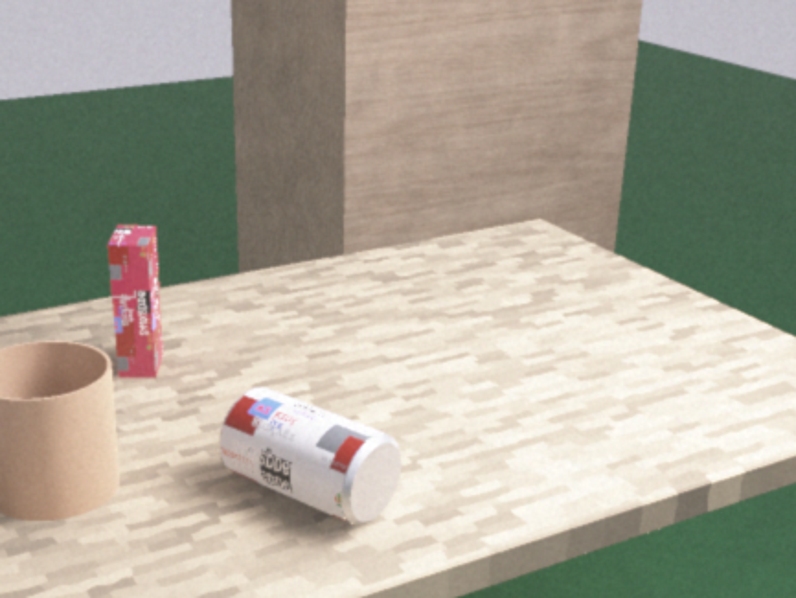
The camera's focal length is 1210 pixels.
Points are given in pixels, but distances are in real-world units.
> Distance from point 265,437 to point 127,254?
24.4 cm
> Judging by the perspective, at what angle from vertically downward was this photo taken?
68°
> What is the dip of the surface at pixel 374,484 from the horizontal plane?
90°
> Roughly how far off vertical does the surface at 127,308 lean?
0°
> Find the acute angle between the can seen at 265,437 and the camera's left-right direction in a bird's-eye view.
36°
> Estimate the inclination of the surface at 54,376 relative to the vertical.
1°
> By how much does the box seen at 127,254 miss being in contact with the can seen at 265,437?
16.9 cm
